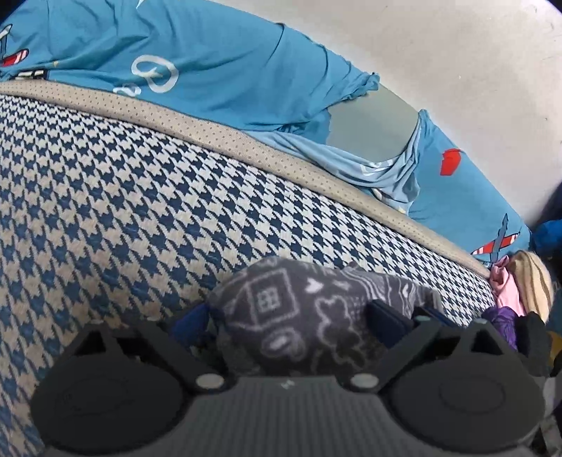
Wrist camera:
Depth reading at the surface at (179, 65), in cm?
25.7 centimeters

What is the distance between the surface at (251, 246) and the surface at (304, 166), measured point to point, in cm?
15.2 centimeters

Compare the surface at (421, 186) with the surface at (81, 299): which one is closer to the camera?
the surface at (81, 299)

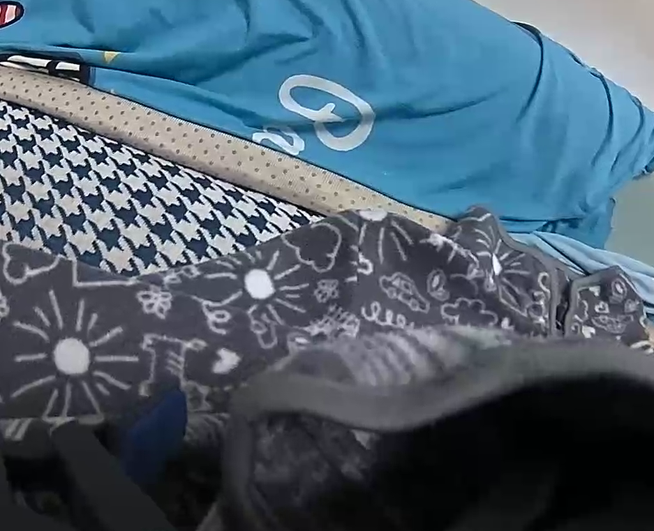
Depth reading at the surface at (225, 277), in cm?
26.1 centimeters

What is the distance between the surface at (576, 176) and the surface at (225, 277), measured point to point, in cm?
27.8 centimeters

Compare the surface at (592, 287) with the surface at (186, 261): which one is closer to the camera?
the surface at (186, 261)

